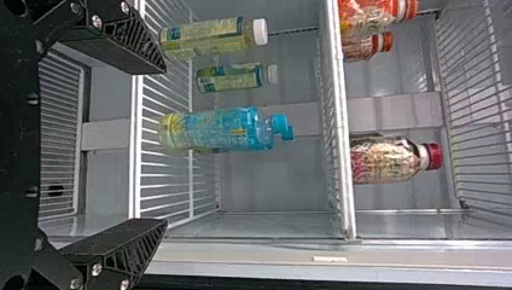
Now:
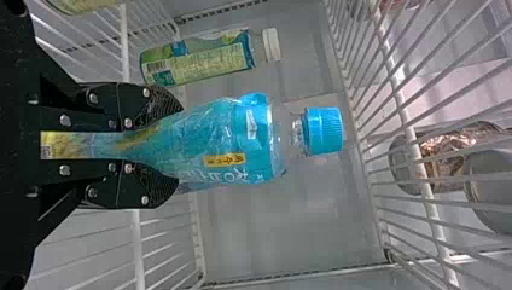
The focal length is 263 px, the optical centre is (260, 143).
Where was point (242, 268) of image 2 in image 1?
[242, 205]
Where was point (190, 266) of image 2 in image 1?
[212, 198]
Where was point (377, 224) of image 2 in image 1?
[327, 187]
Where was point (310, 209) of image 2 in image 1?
[289, 174]
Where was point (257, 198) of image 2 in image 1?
[257, 164]
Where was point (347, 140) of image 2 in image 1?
[319, 134]
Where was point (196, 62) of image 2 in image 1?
[228, 80]
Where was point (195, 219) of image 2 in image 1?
[217, 172]
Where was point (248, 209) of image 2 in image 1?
[250, 170]
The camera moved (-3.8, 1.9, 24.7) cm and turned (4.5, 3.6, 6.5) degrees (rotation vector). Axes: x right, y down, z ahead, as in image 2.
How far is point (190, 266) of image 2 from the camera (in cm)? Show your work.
Same point in image 1: (212, 198)
Lens distortion: small
With the camera's turn undone = (212, 198) rotated by (-4.5, -3.6, -6.5) degrees = (202, 227)
Shift in y = 227 - 266 = -39 px
Pixels from centre = 227 - 143 = 84 px
Depth = (focal length * move down - pixels from centre * move ahead) / shift = (263 * 1.9 - 84 * 24.7) / (-39) = (499.7 - 2074.8) / (-39) = -1575.1 / (-39) = 40.4 cm
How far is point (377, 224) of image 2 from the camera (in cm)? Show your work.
Same point in image 1: (327, 187)
Lens distortion: small
With the camera's turn undone = (327, 187) rotated by (-4.5, -3.6, -6.5) degrees = (316, 201)
Shift in x = 316 - 377 = -61 px
Pixels from centre = 316 - 260 = 56 px
Depth = (focal length * move right - pixels from centre * move ahead) / shift = (263 * (-3.8) - 56 * 24.7) / (-61) = (-999.4 - 1383.2) / (-61) = -2382.6 / (-61) = 39.1 cm
